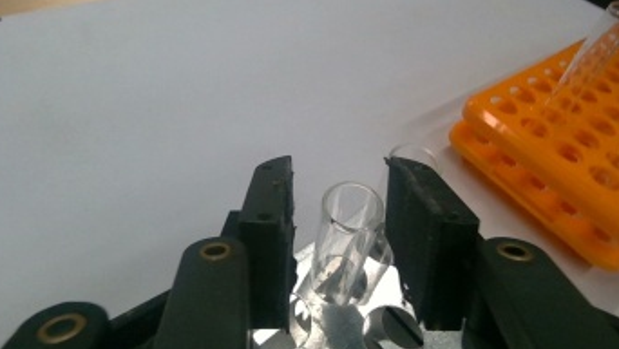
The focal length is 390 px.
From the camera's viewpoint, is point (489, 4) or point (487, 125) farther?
point (489, 4)

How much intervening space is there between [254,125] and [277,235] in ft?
0.65

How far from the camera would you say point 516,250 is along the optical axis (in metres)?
0.07

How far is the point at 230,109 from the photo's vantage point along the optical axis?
27.5 cm

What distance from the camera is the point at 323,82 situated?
0.31m

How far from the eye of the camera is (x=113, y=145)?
0.24 meters

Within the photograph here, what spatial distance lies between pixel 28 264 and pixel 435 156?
0.25 meters

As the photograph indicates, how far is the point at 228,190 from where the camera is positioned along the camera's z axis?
9.07 inches

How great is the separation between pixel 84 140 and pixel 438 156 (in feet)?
0.76

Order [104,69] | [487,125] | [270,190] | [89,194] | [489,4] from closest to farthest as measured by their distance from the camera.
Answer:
1. [270,190]
2. [89,194]
3. [487,125]
4. [104,69]
5. [489,4]

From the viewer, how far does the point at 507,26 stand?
425 mm

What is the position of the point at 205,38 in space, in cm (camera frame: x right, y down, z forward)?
(-8.6, -11.2, 32.5)

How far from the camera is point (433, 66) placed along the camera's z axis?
35.3cm

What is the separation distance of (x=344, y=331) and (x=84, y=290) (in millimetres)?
134

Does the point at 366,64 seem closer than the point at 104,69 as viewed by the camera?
No

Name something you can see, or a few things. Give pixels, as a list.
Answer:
- clear glass tube [350,239]

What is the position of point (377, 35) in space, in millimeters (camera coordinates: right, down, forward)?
(63, -130, 371)

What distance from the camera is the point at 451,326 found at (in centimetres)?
8.3
